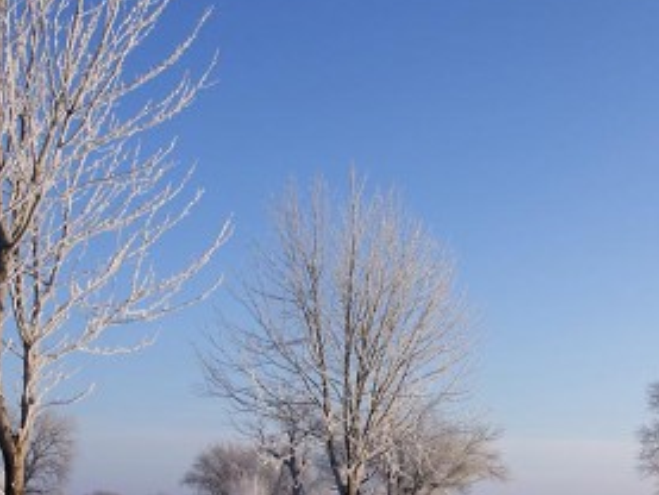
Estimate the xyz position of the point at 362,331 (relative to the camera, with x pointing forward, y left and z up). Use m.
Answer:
(17.60, -0.69, -1.66)

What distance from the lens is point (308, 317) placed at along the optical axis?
58.4 ft

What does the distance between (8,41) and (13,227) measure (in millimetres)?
1254

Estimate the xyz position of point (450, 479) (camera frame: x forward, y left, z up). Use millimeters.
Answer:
(54991, -7612, -14377)

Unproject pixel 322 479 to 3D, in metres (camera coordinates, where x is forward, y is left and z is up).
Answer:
(57.30, 0.32, -14.77)

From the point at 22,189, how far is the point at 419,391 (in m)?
12.8

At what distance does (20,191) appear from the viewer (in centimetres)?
601

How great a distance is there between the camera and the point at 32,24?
6242mm

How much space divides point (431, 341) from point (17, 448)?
12.5m

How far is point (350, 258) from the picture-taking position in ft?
58.5

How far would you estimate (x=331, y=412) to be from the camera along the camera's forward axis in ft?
57.0

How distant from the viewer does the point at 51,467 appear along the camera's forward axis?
78501 mm

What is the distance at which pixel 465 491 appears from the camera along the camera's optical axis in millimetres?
57502

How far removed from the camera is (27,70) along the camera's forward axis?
6219 millimetres

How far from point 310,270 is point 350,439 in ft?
11.2

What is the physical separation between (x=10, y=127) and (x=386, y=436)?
12.7 metres

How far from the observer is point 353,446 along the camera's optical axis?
56.6 ft

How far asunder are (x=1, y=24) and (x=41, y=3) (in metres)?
0.30
